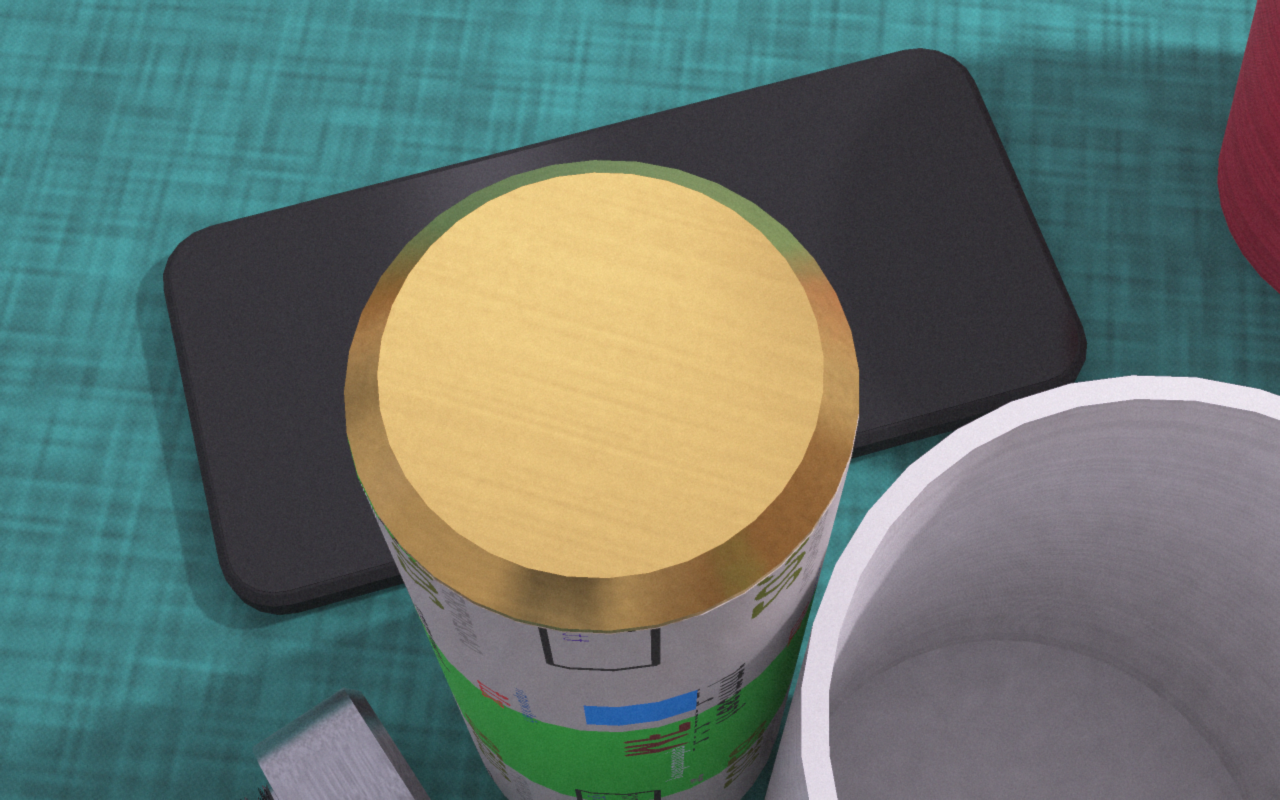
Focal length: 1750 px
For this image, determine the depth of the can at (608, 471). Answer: Roughly 171 mm.
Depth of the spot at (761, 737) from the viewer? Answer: Roughly 253 mm.
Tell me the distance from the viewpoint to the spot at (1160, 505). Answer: Roughly 234 mm.
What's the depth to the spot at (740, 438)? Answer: Roughly 173 mm.
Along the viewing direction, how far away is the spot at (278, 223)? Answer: Roughly 327 mm.
